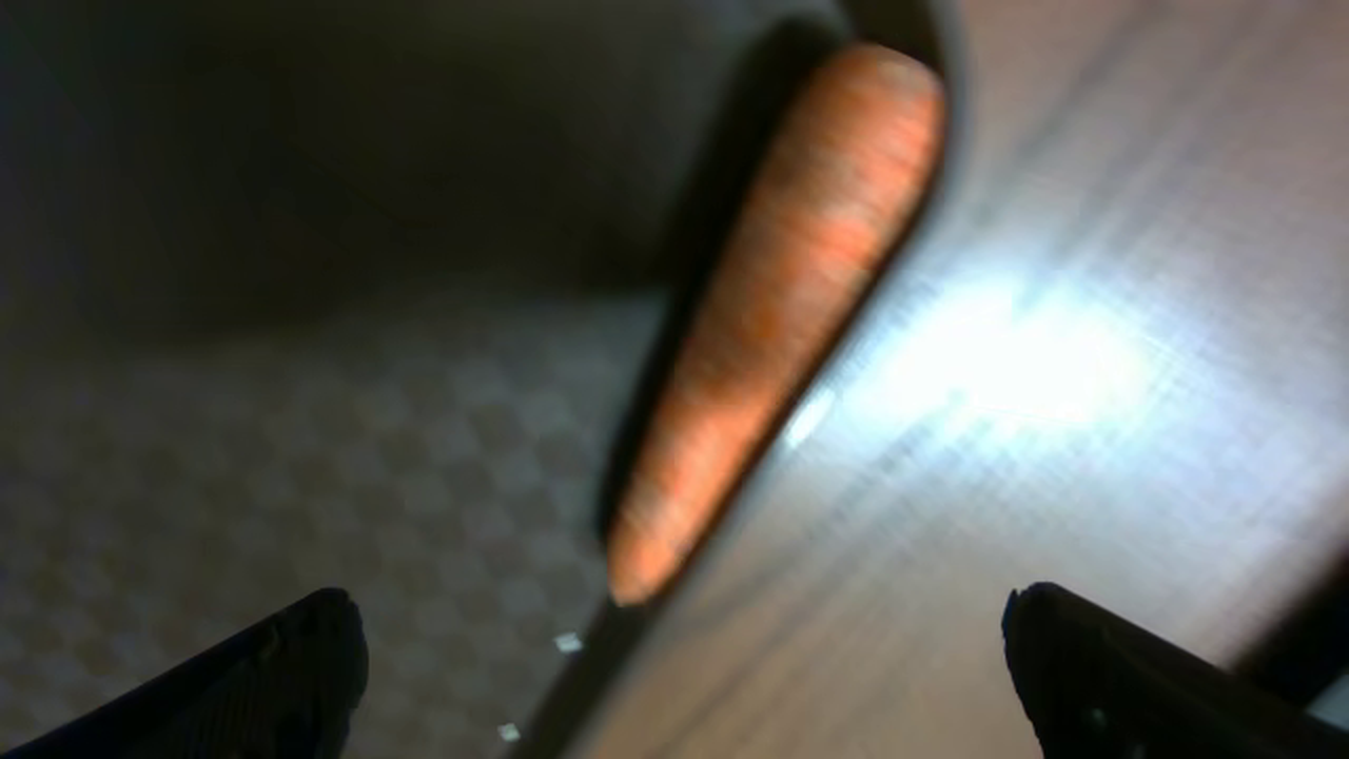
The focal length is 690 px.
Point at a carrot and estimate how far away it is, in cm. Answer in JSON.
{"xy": [839, 180], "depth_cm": 12.7}
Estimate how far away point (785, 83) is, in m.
0.142
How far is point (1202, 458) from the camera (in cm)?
17.4
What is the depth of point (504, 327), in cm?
16.1
